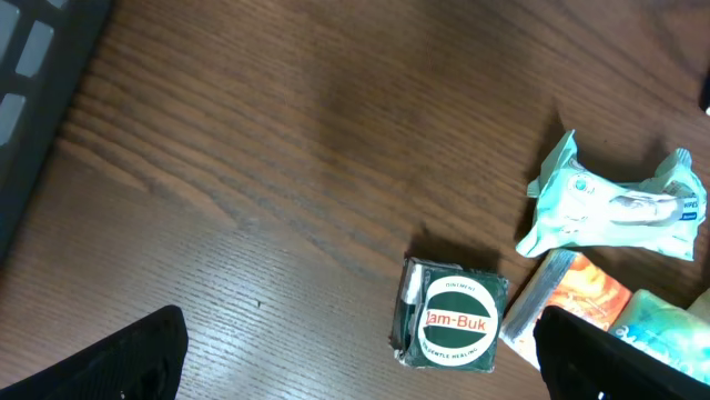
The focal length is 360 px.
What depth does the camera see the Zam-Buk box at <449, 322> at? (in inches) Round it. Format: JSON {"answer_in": 9}
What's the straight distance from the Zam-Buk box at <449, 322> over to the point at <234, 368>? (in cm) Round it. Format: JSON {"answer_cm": 14}
